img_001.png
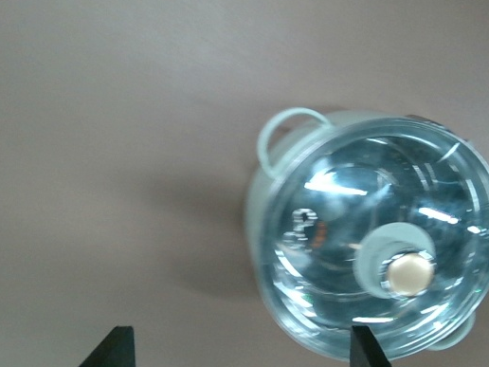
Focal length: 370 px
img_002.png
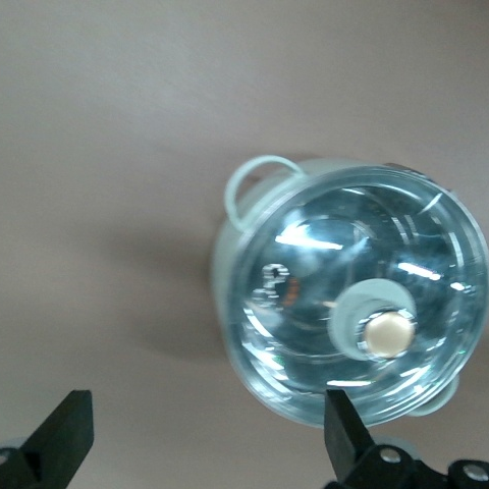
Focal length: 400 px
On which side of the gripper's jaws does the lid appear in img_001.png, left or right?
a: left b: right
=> b
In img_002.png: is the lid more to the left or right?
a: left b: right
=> b
